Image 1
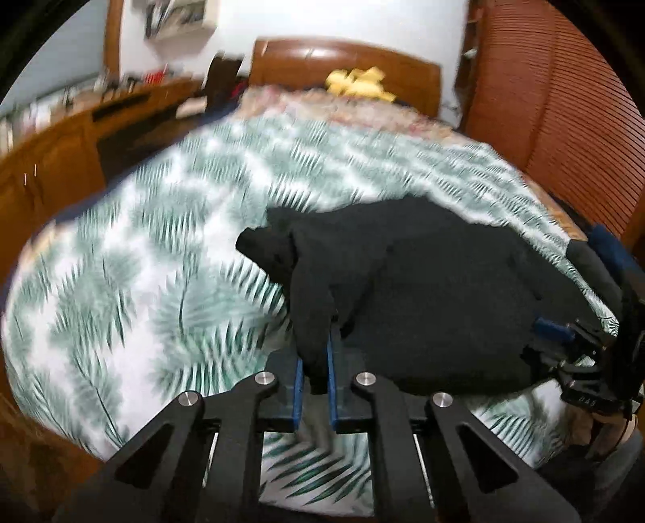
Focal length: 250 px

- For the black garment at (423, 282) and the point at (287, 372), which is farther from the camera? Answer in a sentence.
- Of the pair the black garment at (423, 282) and the point at (287, 372), the one farther out is the black garment at (423, 282).
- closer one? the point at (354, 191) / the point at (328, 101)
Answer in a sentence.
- Comparing the point at (354, 191) and the point at (328, 101), the smaller distance from the camera belongs to the point at (354, 191).
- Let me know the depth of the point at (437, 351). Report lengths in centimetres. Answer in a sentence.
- The distance from the camera to the point at (437, 351) is 15.5 centimeters.
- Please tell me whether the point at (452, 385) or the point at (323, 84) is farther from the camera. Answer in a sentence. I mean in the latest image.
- From the camera's viewpoint, the farther of the point at (452, 385) and the point at (323, 84) is the point at (323, 84).
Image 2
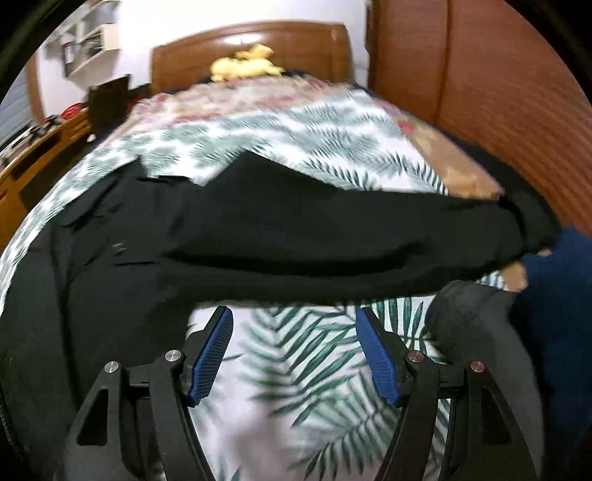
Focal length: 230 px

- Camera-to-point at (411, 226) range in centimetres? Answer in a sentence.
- Measured from the camera, the point at (411, 226) is 21.2 centimeters away.
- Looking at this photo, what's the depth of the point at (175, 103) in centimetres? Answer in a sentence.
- Looking through the camera, the point at (175, 103) is about 91.3 centimeters away.
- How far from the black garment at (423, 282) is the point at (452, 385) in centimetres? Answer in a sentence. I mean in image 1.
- The estimated distance from the black garment at (423, 282) to the point at (452, 385) is 9.2 centimeters.
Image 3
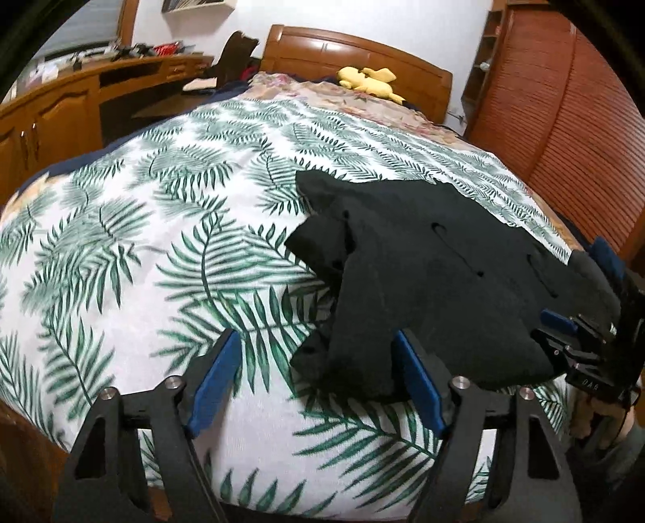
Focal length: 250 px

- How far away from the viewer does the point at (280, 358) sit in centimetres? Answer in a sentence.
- The estimated depth of the point at (280, 358) from the camera is 12.5 centimeters.
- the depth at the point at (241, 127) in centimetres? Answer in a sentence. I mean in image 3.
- From the look of it, the point at (241, 127) is 43.4 centimeters from the camera.
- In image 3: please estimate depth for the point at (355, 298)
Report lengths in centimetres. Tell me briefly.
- The point at (355, 298) sits 11.3 centimeters from the camera.
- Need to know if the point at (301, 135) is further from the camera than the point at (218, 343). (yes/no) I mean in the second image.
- Yes.
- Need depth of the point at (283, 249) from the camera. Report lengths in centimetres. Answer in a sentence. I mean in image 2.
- From the look of it, the point at (283, 249) is 19.7 centimeters from the camera.
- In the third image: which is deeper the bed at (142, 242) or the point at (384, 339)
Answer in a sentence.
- Given the bed at (142, 242) and the point at (384, 339), the farther one from the lens is the bed at (142, 242).
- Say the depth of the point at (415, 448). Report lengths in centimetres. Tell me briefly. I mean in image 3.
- The depth at the point at (415, 448) is 10.1 centimeters.
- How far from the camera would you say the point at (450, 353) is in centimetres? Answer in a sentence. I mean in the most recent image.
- The z-distance from the camera to the point at (450, 353) is 11.8 centimeters.
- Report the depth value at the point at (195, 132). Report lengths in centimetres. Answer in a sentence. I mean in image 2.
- In camera coordinates, the point at (195, 132) has a depth of 51.2 centimeters.
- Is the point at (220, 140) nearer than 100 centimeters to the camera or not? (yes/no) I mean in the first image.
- Yes.
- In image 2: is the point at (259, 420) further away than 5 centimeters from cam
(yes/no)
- Yes.
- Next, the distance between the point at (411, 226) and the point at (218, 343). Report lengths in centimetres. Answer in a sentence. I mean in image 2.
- The actual distance between the point at (411, 226) and the point at (218, 343) is close to 20.6 centimeters.
